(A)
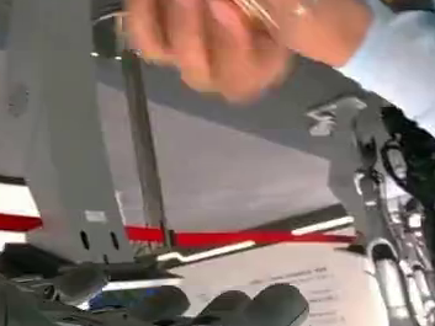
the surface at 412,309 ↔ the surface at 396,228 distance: 0.28 m
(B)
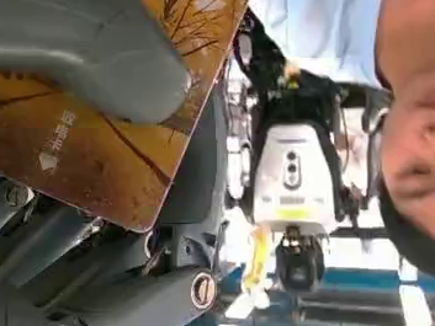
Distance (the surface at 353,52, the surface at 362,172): 1.29 m
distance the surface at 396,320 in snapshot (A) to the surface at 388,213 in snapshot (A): 0.35 m
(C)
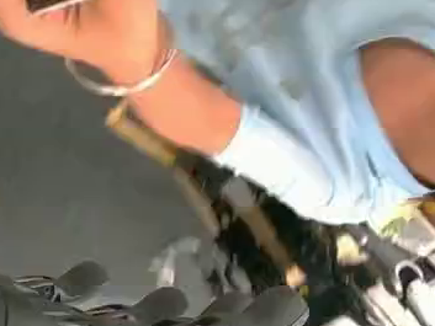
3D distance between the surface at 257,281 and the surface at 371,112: 1.37 m
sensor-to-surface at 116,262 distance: 3.29 m
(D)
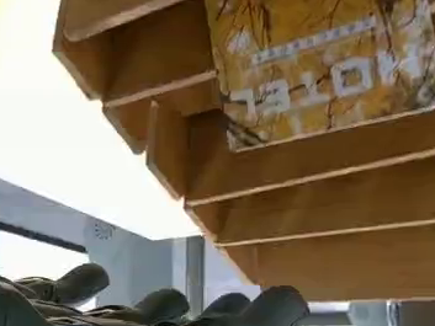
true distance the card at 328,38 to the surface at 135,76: 0.06 m
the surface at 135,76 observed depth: 0.17 m
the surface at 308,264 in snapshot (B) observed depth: 1.97 m
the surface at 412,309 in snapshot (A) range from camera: 1.75 m
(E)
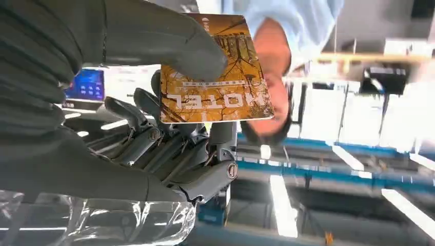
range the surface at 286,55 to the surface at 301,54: 0.06 m
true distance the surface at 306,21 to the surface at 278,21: 0.08 m
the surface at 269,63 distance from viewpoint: 0.72 m
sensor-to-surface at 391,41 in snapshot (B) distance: 0.66 m
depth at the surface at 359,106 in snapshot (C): 0.70 m
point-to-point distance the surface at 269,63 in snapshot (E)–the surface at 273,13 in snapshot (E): 0.15 m
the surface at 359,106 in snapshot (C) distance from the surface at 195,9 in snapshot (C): 0.29 m
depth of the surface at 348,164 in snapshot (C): 0.70 m
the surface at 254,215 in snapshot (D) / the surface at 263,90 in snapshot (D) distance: 0.08 m
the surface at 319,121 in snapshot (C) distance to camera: 0.71 m
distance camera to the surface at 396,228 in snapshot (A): 1.88 m
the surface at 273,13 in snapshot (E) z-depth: 0.67 m
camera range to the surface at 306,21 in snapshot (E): 0.67 m
